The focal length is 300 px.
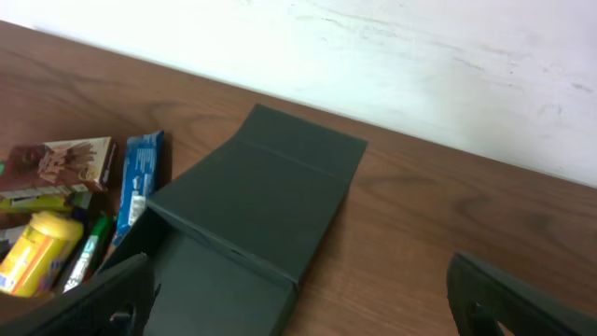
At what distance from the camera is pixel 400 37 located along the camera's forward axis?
1.231 ft

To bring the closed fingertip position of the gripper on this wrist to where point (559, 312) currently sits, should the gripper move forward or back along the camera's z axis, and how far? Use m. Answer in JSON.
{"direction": "back", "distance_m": 0.037}

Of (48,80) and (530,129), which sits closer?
(530,129)

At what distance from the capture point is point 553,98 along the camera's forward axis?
357 millimetres

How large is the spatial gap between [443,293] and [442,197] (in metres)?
0.128

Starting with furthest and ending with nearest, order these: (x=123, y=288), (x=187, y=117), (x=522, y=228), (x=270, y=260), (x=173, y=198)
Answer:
(x=187, y=117) → (x=522, y=228) → (x=173, y=198) → (x=270, y=260) → (x=123, y=288)

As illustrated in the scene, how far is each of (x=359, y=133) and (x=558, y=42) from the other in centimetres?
25.3

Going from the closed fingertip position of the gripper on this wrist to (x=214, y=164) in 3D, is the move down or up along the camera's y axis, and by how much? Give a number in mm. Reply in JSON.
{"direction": "up", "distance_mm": 37}

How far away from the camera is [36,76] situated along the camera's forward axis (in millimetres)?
601

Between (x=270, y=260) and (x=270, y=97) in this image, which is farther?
(x=270, y=97)

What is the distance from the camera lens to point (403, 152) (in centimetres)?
46.0

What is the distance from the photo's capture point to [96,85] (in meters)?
0.577

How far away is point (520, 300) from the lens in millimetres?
63

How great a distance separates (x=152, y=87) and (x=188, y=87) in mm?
71

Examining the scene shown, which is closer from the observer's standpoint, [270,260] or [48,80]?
[270,260]

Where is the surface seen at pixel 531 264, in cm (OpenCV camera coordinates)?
(29.1, 12.1, 36.9)

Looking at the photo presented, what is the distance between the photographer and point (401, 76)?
0.416m

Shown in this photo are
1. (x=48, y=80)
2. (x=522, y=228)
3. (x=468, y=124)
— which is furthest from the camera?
(x=48, y=80)

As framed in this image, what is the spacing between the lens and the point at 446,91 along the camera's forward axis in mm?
407

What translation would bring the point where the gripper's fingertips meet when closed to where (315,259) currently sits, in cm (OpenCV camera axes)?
(2.6, 8.4, 29.5)

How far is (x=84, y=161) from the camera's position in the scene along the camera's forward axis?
0.419 meters

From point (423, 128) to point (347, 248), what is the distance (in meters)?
0.226

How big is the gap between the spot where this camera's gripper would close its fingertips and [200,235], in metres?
0.290

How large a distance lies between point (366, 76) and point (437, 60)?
0.322 ft

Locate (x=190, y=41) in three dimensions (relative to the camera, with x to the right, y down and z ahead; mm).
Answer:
(-185, -220, 531)

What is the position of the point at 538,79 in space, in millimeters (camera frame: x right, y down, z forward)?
(282, -101, 348)

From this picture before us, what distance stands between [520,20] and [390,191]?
0.243 m
